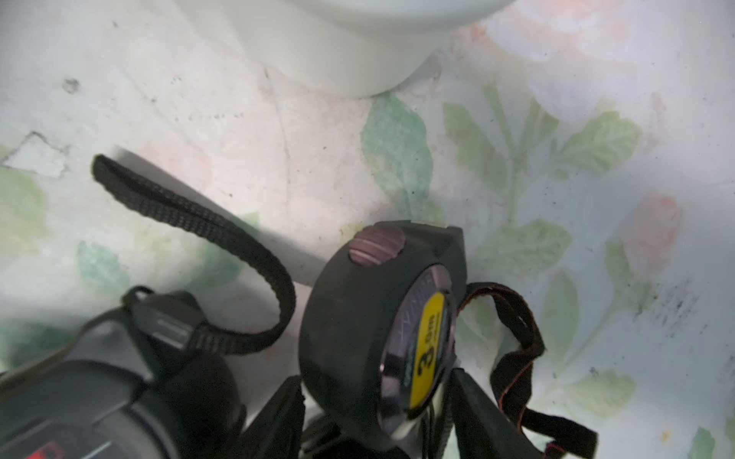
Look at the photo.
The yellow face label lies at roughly 8.5 cm from the camera.
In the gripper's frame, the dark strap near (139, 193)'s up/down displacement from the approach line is 6.2 cm up.
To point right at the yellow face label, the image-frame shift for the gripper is up.
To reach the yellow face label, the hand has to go right.
